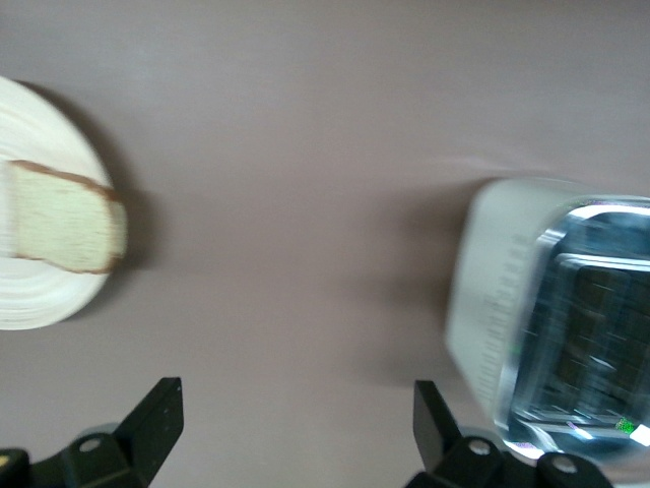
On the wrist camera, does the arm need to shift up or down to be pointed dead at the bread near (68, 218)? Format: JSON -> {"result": "up"}
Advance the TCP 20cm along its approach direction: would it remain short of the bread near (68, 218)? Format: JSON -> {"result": true}
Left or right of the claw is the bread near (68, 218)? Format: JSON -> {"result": "left"}
